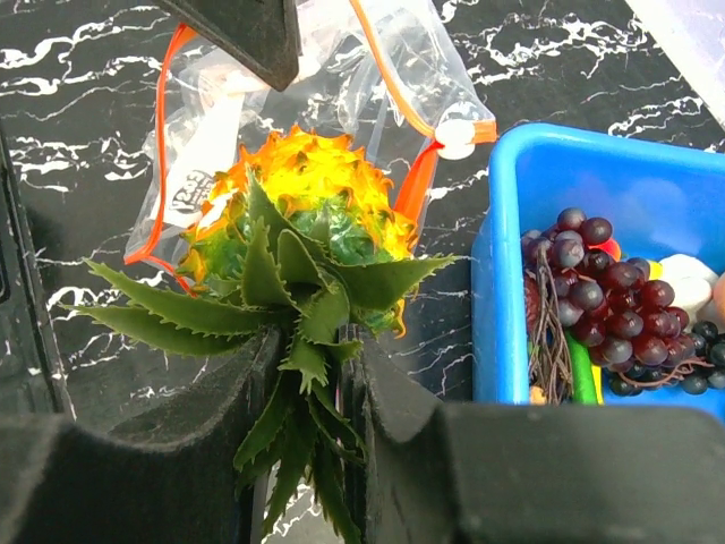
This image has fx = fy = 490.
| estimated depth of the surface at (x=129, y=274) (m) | 0.385 |
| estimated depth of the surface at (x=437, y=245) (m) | 0.445 |
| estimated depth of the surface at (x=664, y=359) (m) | 0.345 |
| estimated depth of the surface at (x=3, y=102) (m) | 0.423 |
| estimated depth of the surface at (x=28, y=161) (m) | 0.407 |
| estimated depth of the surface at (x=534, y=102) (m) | 0.528 |
